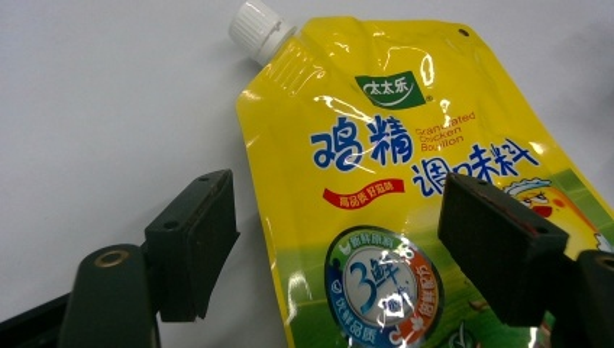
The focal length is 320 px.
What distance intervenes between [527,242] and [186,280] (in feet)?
0.252

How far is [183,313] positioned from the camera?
72 mm

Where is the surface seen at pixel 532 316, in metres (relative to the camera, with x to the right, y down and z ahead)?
(0.054, 0.034, 0.074)

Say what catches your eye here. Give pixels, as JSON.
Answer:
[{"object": "white cap", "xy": [258, 29]}, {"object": "pouch", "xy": [375, 145]}]

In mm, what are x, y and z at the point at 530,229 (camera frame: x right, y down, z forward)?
(51, 13, 71)

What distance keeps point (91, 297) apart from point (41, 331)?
16mm

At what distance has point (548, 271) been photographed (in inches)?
2.77

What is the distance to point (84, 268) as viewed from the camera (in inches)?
2.40

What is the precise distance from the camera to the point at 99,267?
2.42 inches

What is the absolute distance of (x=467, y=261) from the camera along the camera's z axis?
9.1 cm

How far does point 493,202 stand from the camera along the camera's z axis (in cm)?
8.2

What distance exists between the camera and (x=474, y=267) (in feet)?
0.289

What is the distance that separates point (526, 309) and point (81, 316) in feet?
0.301

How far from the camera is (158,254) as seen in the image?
68mm
